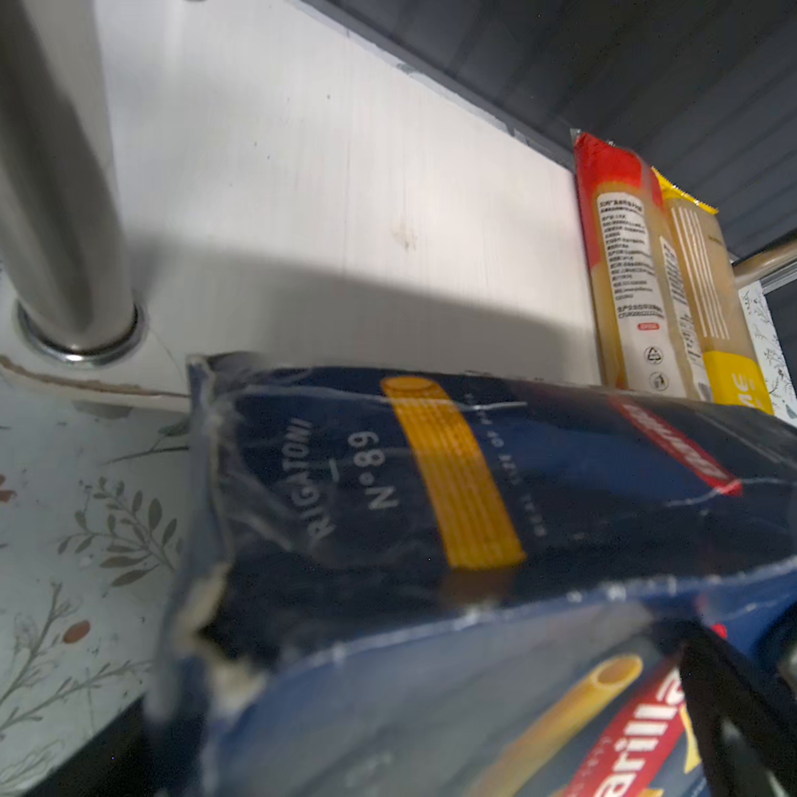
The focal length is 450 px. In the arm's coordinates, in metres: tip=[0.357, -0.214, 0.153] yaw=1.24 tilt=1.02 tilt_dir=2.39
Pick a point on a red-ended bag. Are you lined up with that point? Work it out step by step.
Red-ended bag: pixel (624, 263)
Spot straight below the gripper: (336, 645)
Offset right in the picture: about 0.153 m
Offset up in the picture: about 0.197 m
Picture right, in the arm's axes = (cos(yaw), sin(yaw)) = (cos(1.24), sin(1.24)) = (0.325, 0.946)
Picture up, in the arm's axes = (-sin(yaw), cos(yaw)) = (-0.946, 0.325)
Move = offset right * picture right + offset up * picture up = 0.153 * (0.325, 0.946) + 0.197 * (-0.946, 0.325) = (-0.137, 0.209) m
New position = tip + move = (0.357, -0.214) + (-0.137, 0.209) = (0.220, -0.005) m
Length of the move = sqrt((-0.137)^2 + 0.209^2) = 0.250 m
Lined up (within 0.02 m)? 0.250 >= 0.02, so no
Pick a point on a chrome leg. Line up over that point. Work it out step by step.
Chrome leg: pixel (30, 173)
Spot straight below the gripper: (336, 645)
Offset right in the picture: about -0.089 m
Offset up in the picture: about 0.072 m
Picture right, in the arm's axes = (cos(yaw), sin(yaw)) = (cos(1.24), sin(1.24)) = (0.325, 0.946)
Picture up, in the arm's axes = (-sin(yaw), cos(yaw)) = (-0.946, 0.325)
Move = offset right * picture right + offset up * picture up = -0.089 * (0.325, 0.946) + 0.072 * (-0.946, 0.325) = (-0.097, -0.061) m
New position = tip + move = (0.357, -0.214) + (-0.097, -0.061) = (0.260, -0.275) m
Length of the move = sqrt((-0.097)^2 + (-0.061)^2) = 0.115 m
Lined up before the move (within 0.02 m)? 0.115 >= 0.02, so no
